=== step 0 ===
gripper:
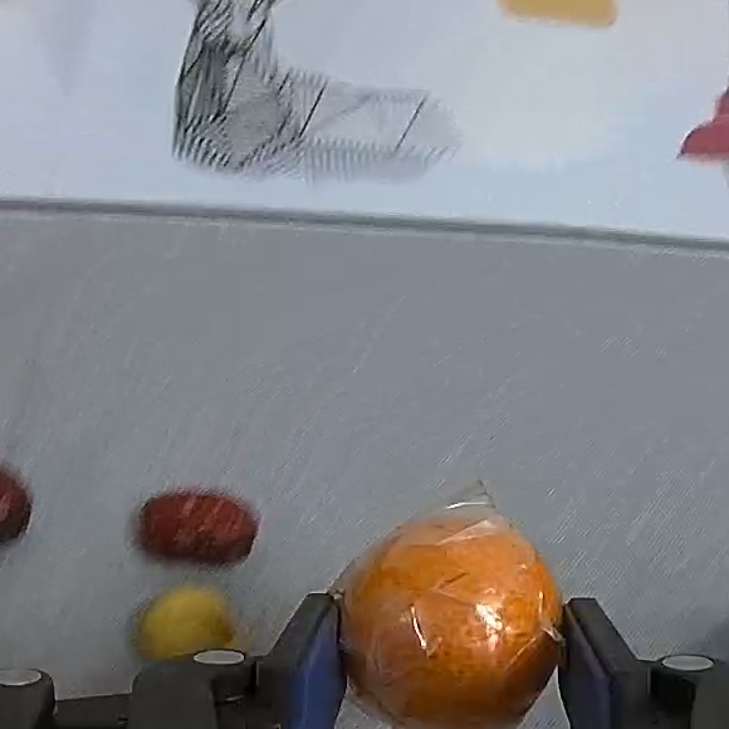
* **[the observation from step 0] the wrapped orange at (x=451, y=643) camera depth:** 133 millimetres
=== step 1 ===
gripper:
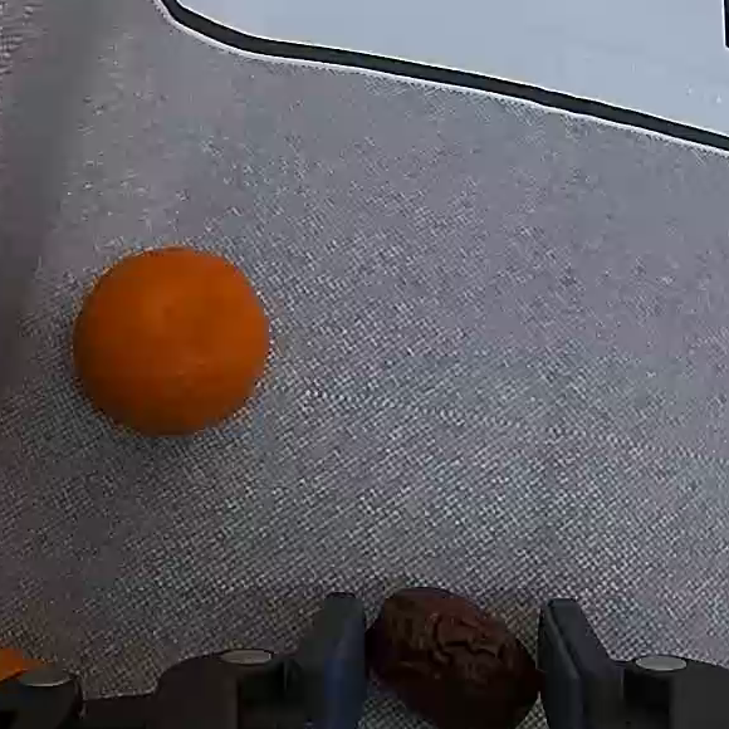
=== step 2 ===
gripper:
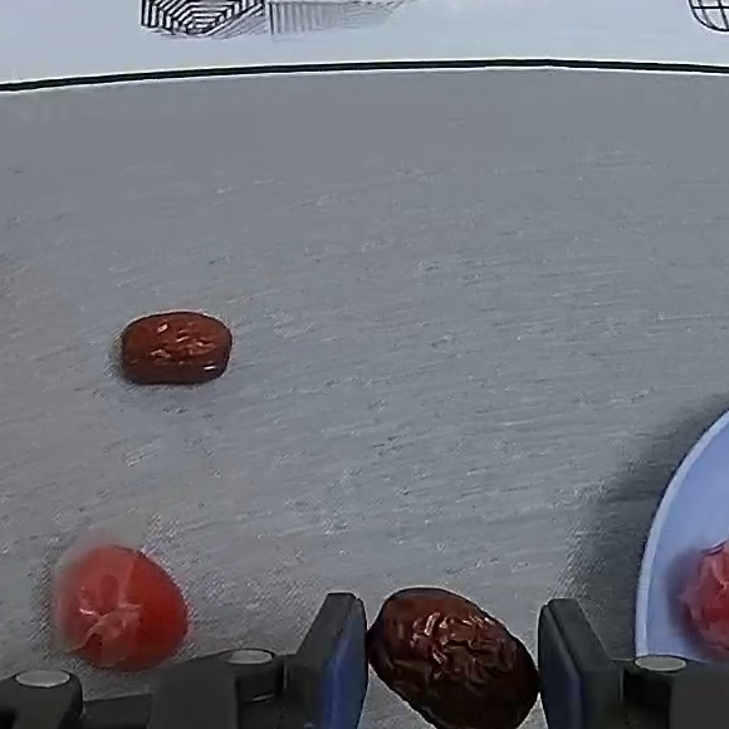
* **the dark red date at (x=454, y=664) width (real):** 21 millimetres
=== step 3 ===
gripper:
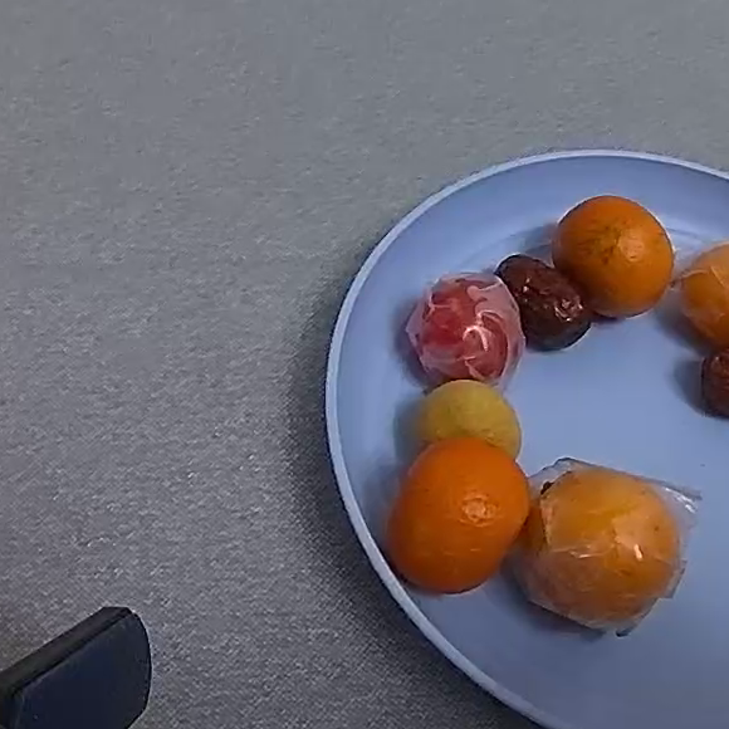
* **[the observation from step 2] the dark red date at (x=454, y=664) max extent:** 30 millimetres
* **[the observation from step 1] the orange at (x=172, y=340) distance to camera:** 171 millimetres
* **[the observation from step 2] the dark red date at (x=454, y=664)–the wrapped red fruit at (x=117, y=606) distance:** 105 millimetres
